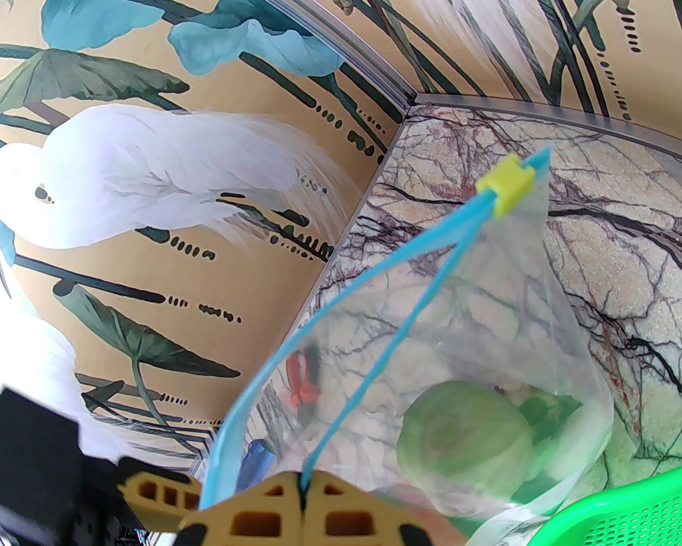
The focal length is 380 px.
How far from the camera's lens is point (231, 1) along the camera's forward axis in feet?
1.319

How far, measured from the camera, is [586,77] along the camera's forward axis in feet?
0.967

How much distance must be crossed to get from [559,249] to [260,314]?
0.474 m

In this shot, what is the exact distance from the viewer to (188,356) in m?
0.575

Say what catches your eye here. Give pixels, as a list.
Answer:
- zip-top bag [539,318]
- zipper [406,329]
- food [462,440]

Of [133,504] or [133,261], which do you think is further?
[133,261]

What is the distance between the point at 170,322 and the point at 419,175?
1.424 feet

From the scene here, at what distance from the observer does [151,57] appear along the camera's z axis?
14.99 inches

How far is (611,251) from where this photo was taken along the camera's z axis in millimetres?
288

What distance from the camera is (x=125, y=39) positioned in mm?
348

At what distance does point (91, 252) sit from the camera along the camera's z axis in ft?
1.411

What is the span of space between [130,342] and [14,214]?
271 mm

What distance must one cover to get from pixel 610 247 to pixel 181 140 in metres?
0.533

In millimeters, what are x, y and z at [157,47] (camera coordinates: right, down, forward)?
(-235, -303, 378)

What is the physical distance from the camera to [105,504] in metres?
0.126

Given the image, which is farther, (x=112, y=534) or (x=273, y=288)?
(x=273, y=288)

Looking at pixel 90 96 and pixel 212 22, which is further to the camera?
pixel 212 22

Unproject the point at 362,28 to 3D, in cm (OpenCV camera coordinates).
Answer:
(4.1, -36.6, 46.8)
